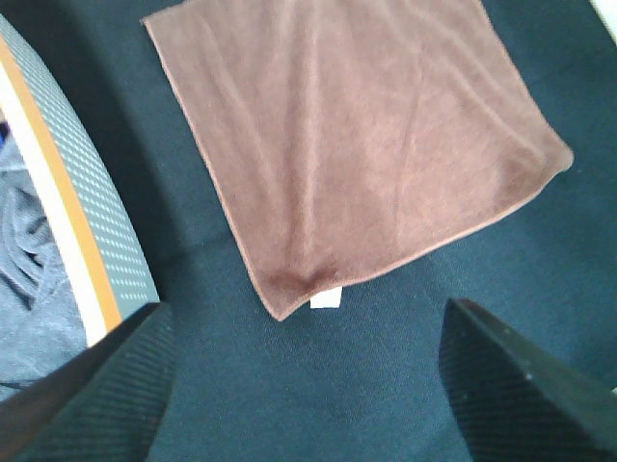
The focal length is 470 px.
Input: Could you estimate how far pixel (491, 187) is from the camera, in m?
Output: Roughly 0.473 m from the viewpoint.
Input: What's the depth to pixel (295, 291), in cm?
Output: Somewhere near 43.5 cm.
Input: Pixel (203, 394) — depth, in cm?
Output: 42.9 cm or so.
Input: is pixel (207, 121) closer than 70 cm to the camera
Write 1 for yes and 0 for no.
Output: 1
